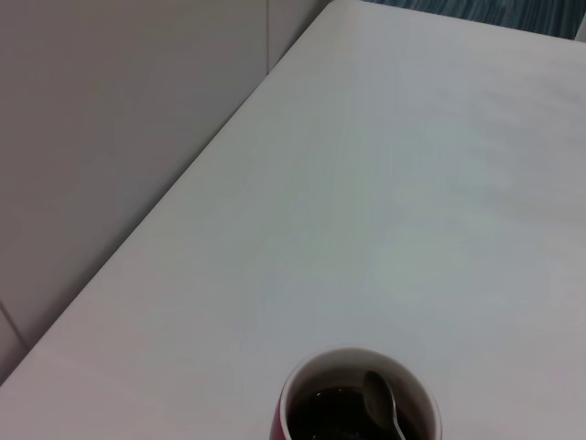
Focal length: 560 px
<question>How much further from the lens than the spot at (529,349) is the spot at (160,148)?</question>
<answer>8.8 cm.</answer>
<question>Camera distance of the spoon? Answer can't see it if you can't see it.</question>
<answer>30.8 cm.</answer>
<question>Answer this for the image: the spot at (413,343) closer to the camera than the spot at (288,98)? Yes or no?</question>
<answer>Yes.</answer>
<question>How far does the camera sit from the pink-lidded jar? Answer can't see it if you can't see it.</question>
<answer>can't see it</answer>
